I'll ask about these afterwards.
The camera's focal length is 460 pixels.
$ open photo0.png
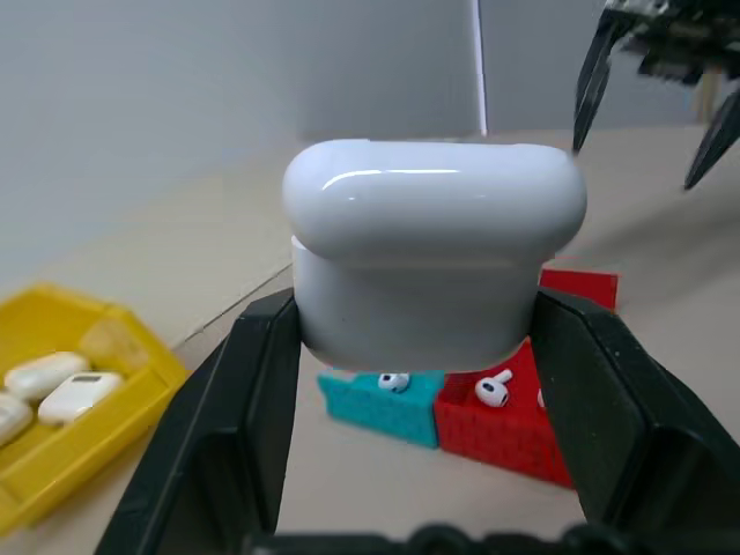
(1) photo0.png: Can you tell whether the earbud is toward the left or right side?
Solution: right
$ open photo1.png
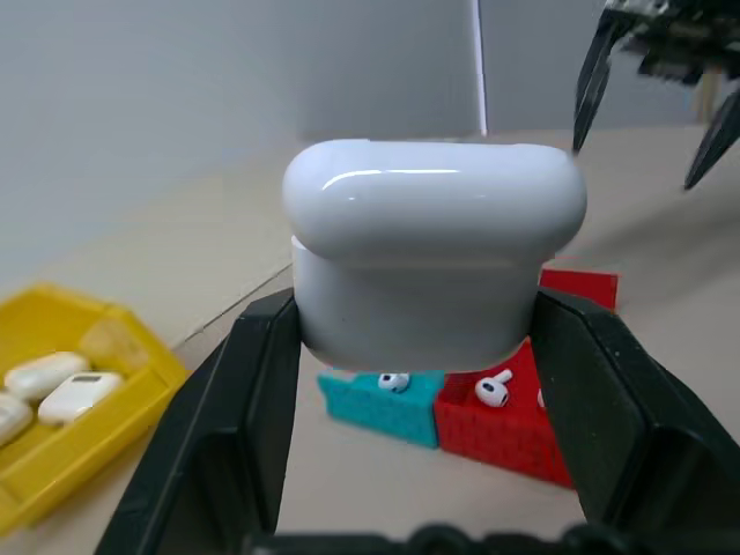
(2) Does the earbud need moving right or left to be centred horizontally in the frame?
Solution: left
